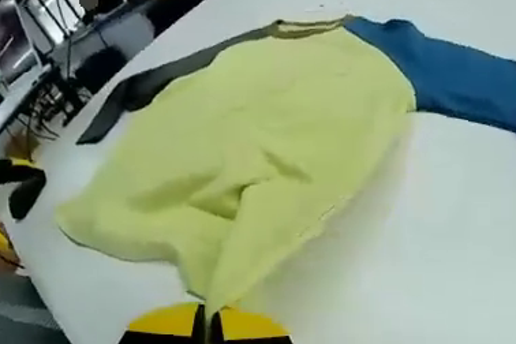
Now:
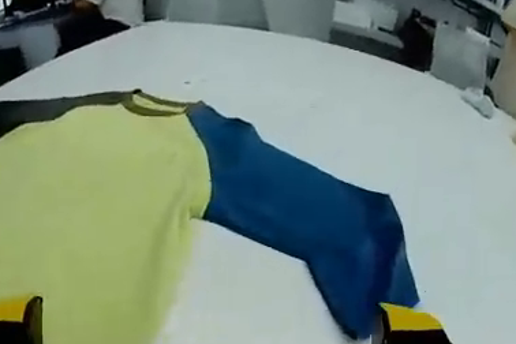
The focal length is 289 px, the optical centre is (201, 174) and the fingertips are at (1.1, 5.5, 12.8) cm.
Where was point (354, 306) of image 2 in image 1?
out of view
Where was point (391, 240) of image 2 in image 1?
out of view
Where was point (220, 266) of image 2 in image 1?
[452, 150]
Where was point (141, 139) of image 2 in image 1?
[308, 57]
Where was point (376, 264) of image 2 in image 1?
out of view
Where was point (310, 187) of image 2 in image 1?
[485, 68]
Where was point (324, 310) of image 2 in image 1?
out of view
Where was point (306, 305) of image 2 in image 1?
out of view
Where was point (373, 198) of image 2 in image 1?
out of view
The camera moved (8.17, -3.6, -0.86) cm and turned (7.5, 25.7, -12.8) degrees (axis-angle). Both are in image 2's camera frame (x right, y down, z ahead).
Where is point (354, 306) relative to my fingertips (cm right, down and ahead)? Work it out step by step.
Same point in image 1: out of view, so can't triangulate
Estimated depth: about 18.5 cm
Right of the camera: about 12.0 cm
Down from the camera: about 10.3 cm
Offset = (right, down, depth) - fingertips = (12.0, 10.3, 18.5) - (1.1, 5.5, 12.8) = (10.9, 4.8, 5.7) cm
Between the fingers? no
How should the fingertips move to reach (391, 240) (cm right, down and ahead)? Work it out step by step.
Same point in image 1: out of view, so can't triangulate
Estimated depth: about 21.5 cm
Right of the camera: about 17.2 cm
Down from the camera: about 6.0 cm
Offset = (right, down, depth) - fingertips = (17.2, 6.0, 21.5) - (1.1, 5.5, 12.8) = (16.1, 0.5, 8.7) cm
Between the fingers? no
